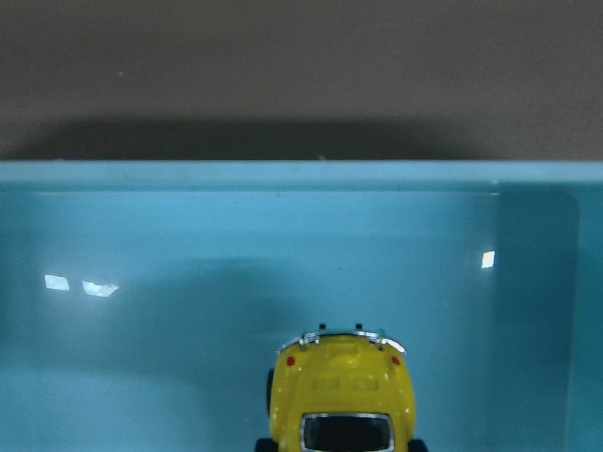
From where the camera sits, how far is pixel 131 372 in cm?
20.2

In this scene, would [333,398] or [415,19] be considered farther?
[415,19]

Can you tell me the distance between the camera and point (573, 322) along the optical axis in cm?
20.0

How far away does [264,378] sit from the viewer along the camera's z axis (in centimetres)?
20.3

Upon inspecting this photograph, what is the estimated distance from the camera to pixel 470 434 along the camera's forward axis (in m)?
0.206

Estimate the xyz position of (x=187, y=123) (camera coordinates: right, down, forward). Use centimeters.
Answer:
(-5.0, -4.5, 19.2)

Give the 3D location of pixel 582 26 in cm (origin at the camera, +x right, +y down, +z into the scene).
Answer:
(12.1, -8.5, 18.6)

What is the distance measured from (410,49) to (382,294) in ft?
0.355

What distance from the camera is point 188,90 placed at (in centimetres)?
19.0

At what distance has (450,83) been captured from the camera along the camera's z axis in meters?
0.189

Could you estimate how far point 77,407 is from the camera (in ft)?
0.668

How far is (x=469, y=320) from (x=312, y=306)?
2.85 inches

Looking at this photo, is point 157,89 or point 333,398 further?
point 157,89

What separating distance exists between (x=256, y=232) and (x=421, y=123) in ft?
0.285

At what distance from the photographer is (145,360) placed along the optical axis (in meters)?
0.201

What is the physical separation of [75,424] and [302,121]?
0.176 metres

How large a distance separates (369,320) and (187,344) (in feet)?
0.277

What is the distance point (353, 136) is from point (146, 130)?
0.091m

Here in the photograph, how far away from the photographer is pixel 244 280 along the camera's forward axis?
19.7cm

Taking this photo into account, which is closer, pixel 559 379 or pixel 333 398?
pixel 333 398

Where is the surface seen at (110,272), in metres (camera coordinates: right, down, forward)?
(-0.085, 0.021, 0.197)
